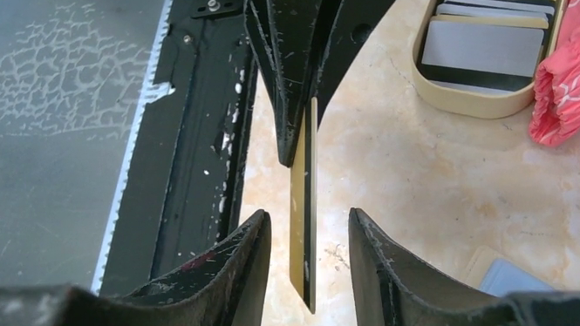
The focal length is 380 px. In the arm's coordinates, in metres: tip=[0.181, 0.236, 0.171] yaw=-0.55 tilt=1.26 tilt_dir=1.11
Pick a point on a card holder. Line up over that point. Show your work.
Card holder: pixel (508, 15)
Going straight down, the gripper lands at: (313, 221)
Gap right in the picture ≈ 0.128 m
Gap up in the picture ≈ 0.187 m
Picture right, in the arm's axes = (cos(yaw), sin(yaw)) = (cos(-0.55), sin(-0.55)) = (0.853, -0.523)
Picture up, in the arm's axes = (-sin(yaw), cos(yaw)) = (0.523, 0.853)
Move = gap right * picture right + gap up * picture up = 0.128 * (0.853, -0.523) + 0.187 * (0.523, 0.853) = (0.207, 0.093) m
Target = tip + move = (0.181, 0.236) + (0.207, 0.093) = (0.388, 0.329) m
Distance to move = sqrt(0.207^2 + 0.093^2) = 0.227 m
Lined up before the move (within 0.02 m)? 0.227 >= 0.02, so no
